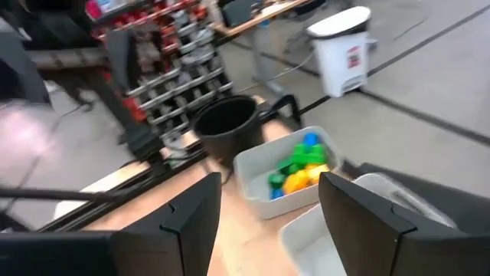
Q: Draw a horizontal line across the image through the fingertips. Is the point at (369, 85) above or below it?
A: The point at (369, 85) appears above the fingertips in the image.
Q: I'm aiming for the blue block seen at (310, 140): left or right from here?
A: Right, I think.
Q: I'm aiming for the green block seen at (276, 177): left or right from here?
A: Right, I think.
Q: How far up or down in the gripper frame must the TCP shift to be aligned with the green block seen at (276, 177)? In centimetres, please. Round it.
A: It's 20 centimetres down in the gripper's frame.
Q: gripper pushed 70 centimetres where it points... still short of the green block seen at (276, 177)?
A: No.
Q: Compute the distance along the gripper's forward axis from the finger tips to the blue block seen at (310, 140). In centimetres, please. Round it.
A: 39 centimetres ahead.
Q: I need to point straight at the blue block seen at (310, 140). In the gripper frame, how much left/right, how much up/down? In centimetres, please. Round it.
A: You'd move 12 centimetres right and 13 centimetres down.
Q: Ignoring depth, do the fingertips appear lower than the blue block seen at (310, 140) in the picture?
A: Yes.
